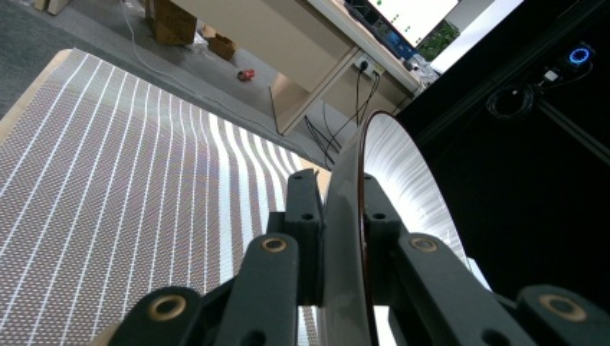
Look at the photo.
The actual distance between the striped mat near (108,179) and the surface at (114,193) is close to 1.3 cm.
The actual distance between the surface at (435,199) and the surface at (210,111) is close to 153.7 cm.
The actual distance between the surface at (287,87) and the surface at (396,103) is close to 70.1 cm.
